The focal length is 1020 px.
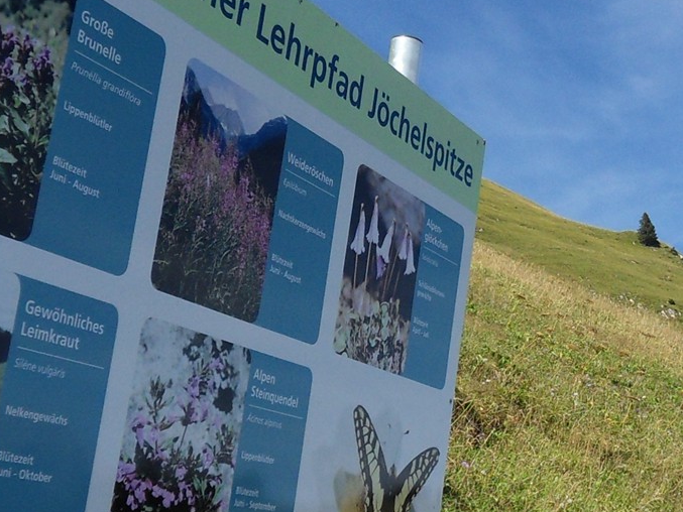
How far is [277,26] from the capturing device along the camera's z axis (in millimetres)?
4188

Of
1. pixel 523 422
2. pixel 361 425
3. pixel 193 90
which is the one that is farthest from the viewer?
pixel 523 422

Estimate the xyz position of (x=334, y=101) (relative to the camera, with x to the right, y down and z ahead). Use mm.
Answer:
(-14, -667, 4491)

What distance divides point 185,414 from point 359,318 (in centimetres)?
114

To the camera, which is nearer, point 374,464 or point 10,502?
point 10,502

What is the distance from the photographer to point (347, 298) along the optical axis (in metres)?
4.52

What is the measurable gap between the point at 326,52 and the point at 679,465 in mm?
11758

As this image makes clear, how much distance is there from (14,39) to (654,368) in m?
18.2

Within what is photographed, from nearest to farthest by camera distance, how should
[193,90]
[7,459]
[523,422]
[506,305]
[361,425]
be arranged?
[7,459] → [193,90] → [361,425] → [523,422] → [506,305]

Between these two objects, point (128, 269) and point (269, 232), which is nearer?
point (128, 269)

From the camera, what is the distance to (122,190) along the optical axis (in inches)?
134

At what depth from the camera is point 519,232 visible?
2613 inches

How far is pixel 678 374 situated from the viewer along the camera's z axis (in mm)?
20199

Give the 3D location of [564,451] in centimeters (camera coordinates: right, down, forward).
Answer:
(278, 246, 1253)

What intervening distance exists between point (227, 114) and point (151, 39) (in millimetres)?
409

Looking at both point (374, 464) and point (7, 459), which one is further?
point (374, 464)

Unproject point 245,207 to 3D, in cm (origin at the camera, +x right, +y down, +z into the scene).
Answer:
(-33, -18, 394)

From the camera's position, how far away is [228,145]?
3.86 meters

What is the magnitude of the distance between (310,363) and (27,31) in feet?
5.56

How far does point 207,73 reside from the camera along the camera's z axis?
379 centimetres

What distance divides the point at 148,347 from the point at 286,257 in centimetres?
82

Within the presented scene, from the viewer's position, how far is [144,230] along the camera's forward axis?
347 cm

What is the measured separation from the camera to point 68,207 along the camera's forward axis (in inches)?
128
